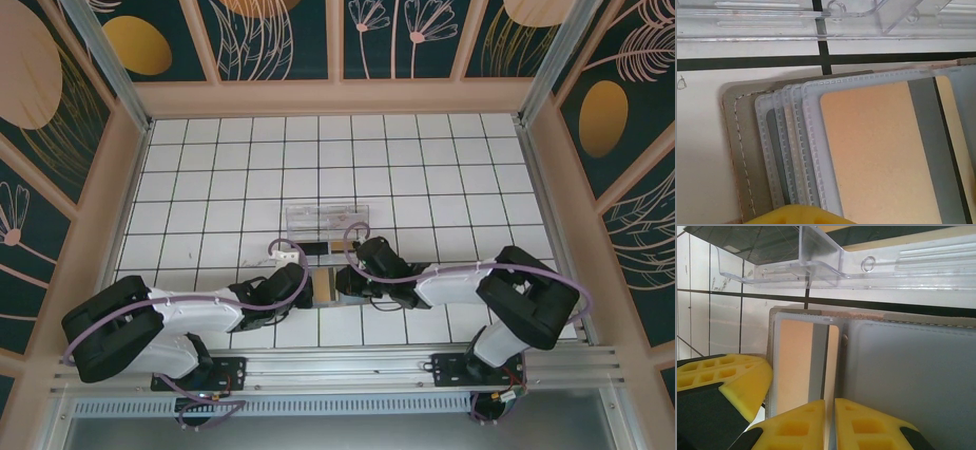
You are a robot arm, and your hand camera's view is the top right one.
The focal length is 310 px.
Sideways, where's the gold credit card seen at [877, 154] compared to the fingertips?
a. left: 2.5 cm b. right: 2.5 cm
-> b
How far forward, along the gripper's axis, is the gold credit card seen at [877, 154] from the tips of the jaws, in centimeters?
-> 1.6 cm
